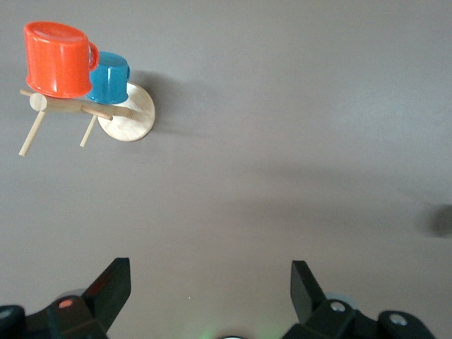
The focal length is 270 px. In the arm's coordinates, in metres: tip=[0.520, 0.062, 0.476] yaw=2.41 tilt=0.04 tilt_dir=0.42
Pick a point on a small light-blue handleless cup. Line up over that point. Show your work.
Small light-blue handleless cup: at (109, 78)
Spot straight below the gripper: (227, 173)
Gap right in the image ≈ -0.195 m
Gap up in the image ≈ 0.187 m
Image right, in the arm's axes = (cos(yaw), sin(yaw)) = (cos(2.41), sin(2.41)) = (-0.744, 0.668)
Image up, in the arm's axes = (-sin(yaw), cos(yaw)) = (-0.668, -0.744)
Move = gap right * image right + gap up * image up = -0.195 * (-0.744, 0.668) + 0.187 * (-0.668, -0.744) = (0.020, -0.269) m
New position = tip + move = (0.520, 0.062) + (0.020, -0.269) = (0.540, -0.207) m
Distance to move = sqrt(0.020^2 + (-0.269)^2) = 0.270 m
Lined up before the move (within 0.02 m)? 0.270 >= 0.02, so no
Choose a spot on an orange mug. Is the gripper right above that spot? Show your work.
Orange mug: at (61, 56)
Spot straight below the gripper: (227, 173)
Gap right in the image ≈ -0.189 m
Gap up in the image ≈ 0.182 m
Image right, in the arm's axes = (cos(yaw), sin(yaw)) = (cos(2.41), sin(2.41)) = (-0.744, 0.668)
Image up, in the arm's axes = (-sin(yaw), cos(yaw)) = (-0.668, -0.744)
Move = gap right * image right + gap up * image up = -0.189 * (-0.744, 0.668) + 0.182 * (-0.668, -0.744) = (0.019, -0.262) m
New position = tip + move = (0.520, 0.062) + (0.019, -0.262) = (0.539, -0.200) m
Distance to move = sqrt(0.019^2 + (-0.262)^2) = 0.263 m
Lined up (within 0.02 m)? 0.263 >= 0.02, so no
